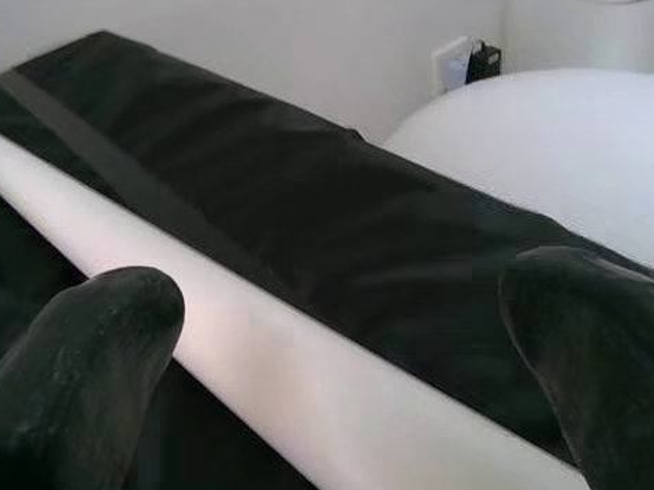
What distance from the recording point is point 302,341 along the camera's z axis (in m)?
0.150

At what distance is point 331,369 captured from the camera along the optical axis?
0.142 metres

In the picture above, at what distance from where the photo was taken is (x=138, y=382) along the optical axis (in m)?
0.084

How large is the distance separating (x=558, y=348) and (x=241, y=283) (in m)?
0.098

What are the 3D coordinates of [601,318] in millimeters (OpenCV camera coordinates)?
(36, 10, 77)

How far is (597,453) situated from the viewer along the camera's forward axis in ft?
0.260

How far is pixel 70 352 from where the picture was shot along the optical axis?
65 mm

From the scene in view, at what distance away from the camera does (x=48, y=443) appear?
2.24 inches

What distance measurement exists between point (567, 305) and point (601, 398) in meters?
0.014

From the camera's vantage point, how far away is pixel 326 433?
132mm

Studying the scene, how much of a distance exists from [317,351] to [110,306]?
3.07 inches

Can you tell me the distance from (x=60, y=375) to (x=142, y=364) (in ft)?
0.079

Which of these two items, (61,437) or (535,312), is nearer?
(61,437)

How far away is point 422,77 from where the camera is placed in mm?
876

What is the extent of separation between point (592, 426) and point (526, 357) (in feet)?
0.075

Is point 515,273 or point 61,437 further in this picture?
point 515,273

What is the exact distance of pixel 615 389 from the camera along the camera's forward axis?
0.075 m

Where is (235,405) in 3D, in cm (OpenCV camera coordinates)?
(-2.4, 4.1, 14.6)

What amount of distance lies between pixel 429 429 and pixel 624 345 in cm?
6.0

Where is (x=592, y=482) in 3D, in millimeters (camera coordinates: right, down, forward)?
(37, 33, 82)
